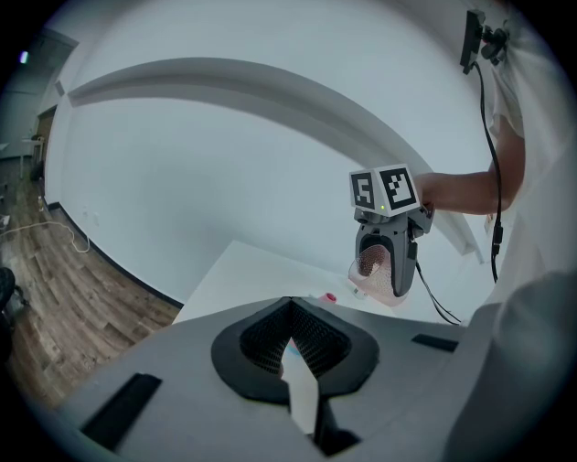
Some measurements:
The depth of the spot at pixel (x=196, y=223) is 25.2 inches.
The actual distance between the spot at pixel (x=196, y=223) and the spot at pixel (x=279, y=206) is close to 17.4 inches.
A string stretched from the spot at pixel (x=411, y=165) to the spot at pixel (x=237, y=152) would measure 36.7 inches.
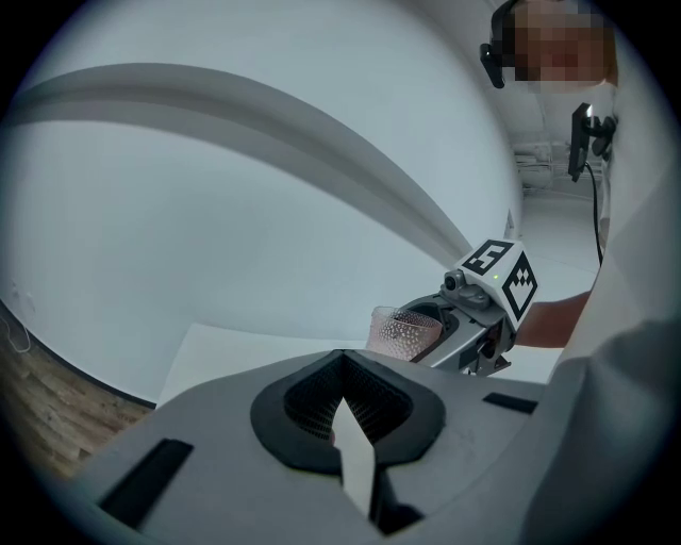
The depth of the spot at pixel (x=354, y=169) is 22.3 inches.
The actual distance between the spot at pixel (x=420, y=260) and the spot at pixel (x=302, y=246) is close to 26.3 inches.
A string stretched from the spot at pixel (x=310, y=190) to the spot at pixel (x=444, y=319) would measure 21.6 inches.
